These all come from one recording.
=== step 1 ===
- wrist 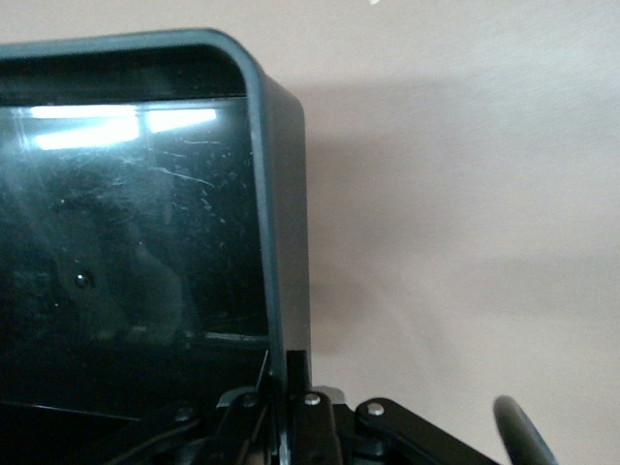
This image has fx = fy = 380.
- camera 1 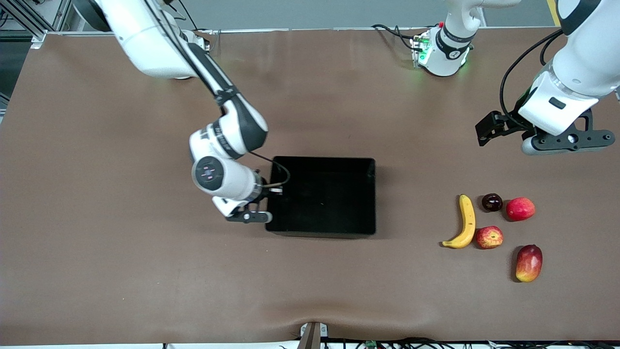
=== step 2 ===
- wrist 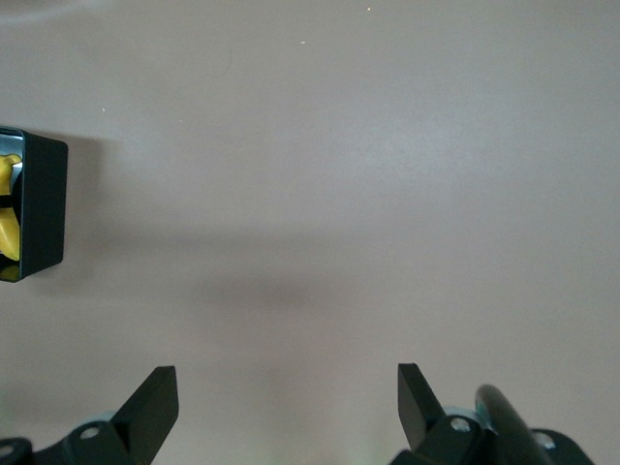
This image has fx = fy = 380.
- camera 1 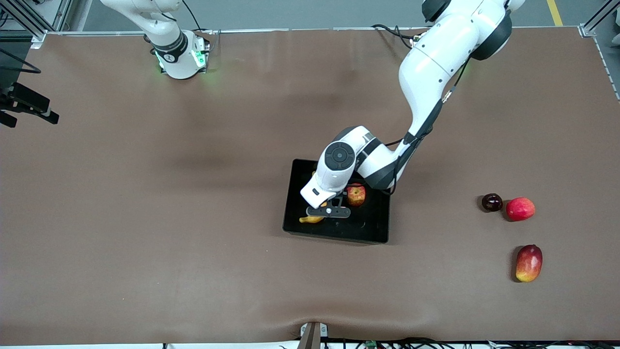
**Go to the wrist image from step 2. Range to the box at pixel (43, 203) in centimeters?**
about 61.1 cm

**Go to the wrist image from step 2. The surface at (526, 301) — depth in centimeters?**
about 61.8 cm

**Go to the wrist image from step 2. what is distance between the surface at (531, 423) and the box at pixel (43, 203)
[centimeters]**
about 90.4 cm

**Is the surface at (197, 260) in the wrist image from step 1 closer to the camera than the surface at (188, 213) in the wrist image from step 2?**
yes

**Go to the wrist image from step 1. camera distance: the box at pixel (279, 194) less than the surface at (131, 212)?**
yes

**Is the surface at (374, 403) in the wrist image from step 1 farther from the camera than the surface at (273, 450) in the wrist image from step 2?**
no

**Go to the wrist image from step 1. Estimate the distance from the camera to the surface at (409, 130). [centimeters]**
about 21.4 cm

